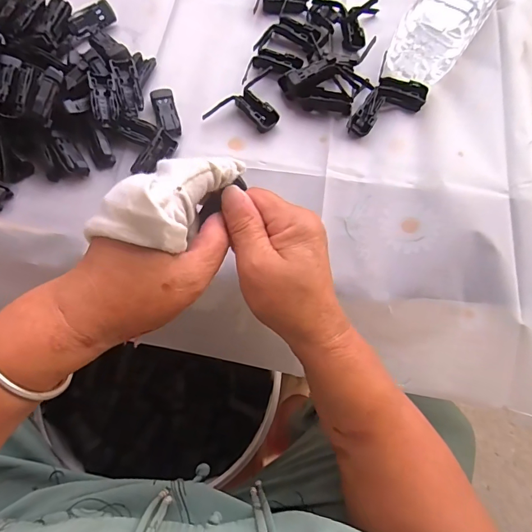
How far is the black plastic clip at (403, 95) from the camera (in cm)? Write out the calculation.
Opposite edges: (378, 87), (425, 100)
Physical span ~ 4.7 cm
Apparent span = sqrt((425 - 378)**2 + (100 - 87)**2) = 49 px
Focal length ~ 390 px
Depth = focal length * physical span / apparent span = 390 * 4.7 / 49 = 37.4 cm
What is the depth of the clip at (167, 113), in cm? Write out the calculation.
Opposite edges: (161, 88), (173, 137)
Physical span ~ 4.5 cm
Apparent span = sqrt((173 - 161)**2 + (137 - 88)**2) = 50 px
Depth = focal length * physical span / apparent span = 390 * 4.5 / 50 = 35.1 cm
